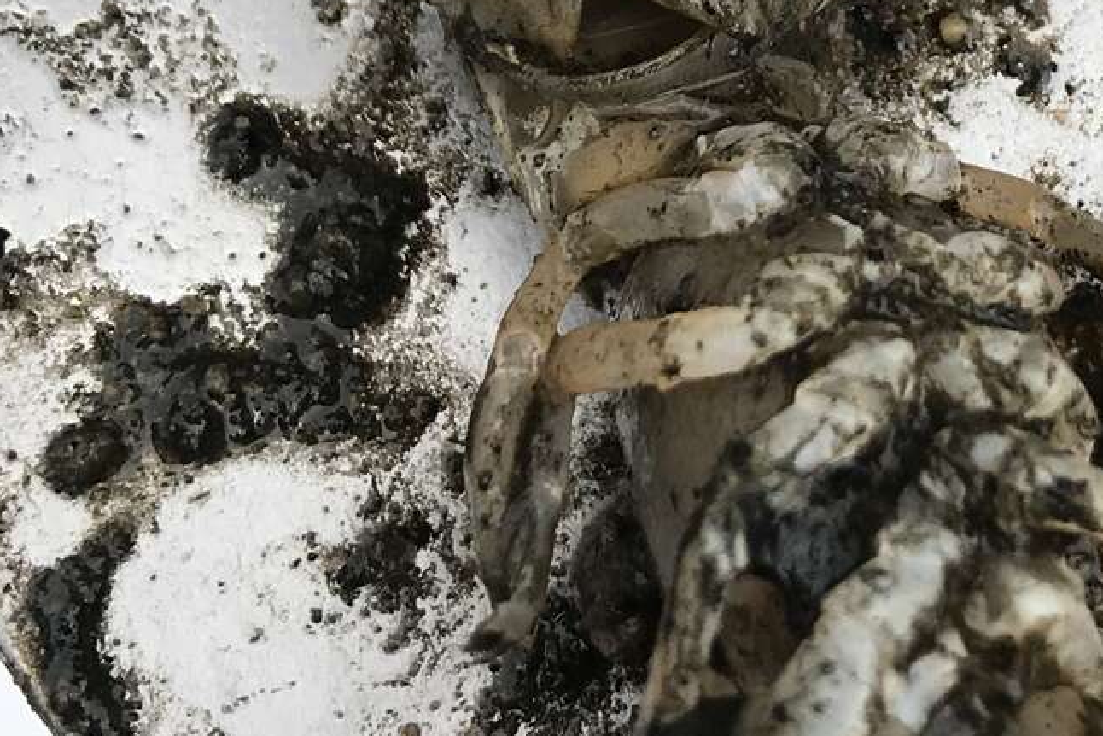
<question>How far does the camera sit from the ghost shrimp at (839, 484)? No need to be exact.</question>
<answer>16 centimetres</answer>
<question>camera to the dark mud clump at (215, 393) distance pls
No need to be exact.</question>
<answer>16 centimetres</answer>
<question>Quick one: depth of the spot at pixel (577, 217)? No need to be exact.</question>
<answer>17 centimetres</answer>
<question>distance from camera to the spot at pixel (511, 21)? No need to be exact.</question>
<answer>17 centimetres</answer>
